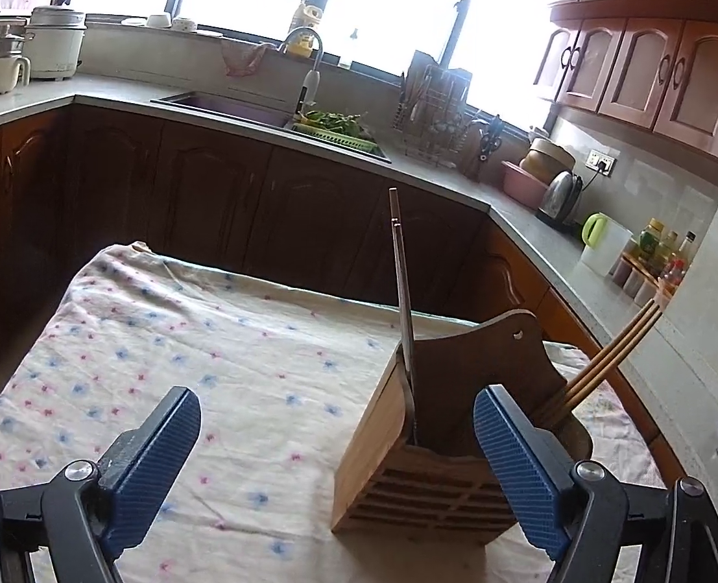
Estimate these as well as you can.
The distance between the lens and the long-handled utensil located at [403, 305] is 221 millimetres.
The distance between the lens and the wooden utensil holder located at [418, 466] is 214 millimetres.
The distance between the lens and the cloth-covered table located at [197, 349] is 368 millimetres.
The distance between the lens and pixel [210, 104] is 1395 millimetres.
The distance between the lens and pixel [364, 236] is 1286 millimetres.
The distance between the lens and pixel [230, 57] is 1392 millimetres.
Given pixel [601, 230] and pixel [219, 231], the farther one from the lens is pixel [219, 231].
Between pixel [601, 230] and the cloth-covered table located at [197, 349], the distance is 1106 millimetres.
